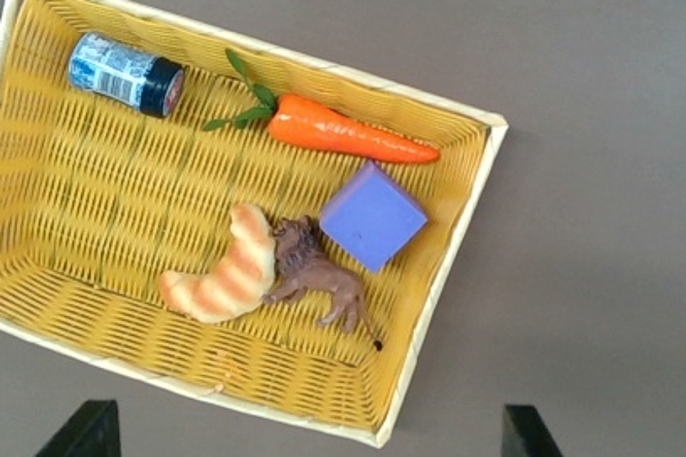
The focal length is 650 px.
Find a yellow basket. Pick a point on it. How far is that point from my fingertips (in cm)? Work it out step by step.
Where the fingertips would meet: pixel (317, 419), depth: about 16.4 cm
Yellow basket: pixel (93, 195), depth: about 56.8 cm
Ahead = object depth - fingertip depth = 56.8 - 16.4 = 40.4 cm
Right of the fingertips: about -22.3 cm
Down from the fingertips: about -4.8 cm
Total distance = sqrt(ahead^2 + right^2 + down^2) = sqrt(40.4^2 + (-22.3)^2 + (-4.8)^2) = 46.4 cm
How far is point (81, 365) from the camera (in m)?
0.602
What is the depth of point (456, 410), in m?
0.601
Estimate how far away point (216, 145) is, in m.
0.561
